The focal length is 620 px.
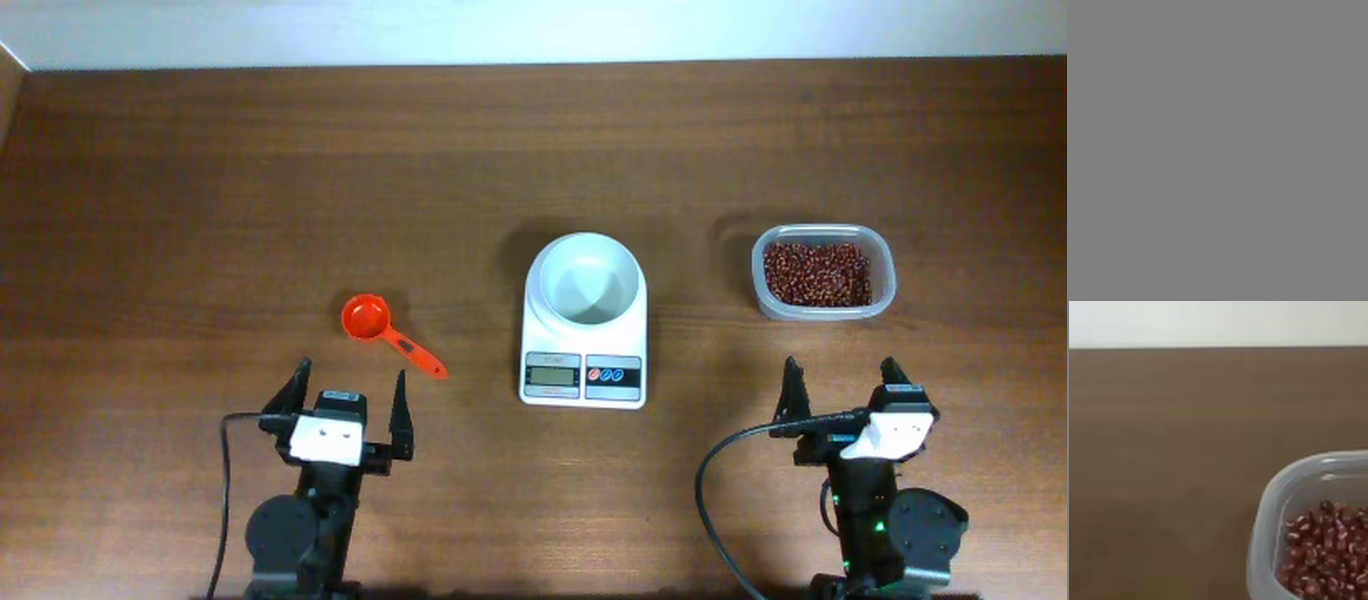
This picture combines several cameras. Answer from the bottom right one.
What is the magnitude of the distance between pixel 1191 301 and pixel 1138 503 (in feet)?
0.864

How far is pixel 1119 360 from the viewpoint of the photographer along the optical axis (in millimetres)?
633

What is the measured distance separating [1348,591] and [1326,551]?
0.024 metres

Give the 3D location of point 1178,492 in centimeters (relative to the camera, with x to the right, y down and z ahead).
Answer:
(-2.4, 2.8, 43.5)

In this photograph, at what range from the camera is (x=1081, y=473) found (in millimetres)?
468

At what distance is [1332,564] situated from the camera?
0.278m

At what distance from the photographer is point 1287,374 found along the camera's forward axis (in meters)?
0.571

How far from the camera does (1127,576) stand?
0.373m

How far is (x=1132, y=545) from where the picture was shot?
395 millimetres

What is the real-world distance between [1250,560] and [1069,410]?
332 millimetres

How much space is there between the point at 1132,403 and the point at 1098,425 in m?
0.041

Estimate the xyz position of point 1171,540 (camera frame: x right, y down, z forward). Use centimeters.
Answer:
(-2.6, 5.4, 39.3)

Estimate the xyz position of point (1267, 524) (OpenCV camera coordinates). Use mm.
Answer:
(23, 33, 277)

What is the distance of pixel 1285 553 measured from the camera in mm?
284

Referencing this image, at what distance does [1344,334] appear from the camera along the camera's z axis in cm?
60.7

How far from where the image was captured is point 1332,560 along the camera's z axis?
280 mm
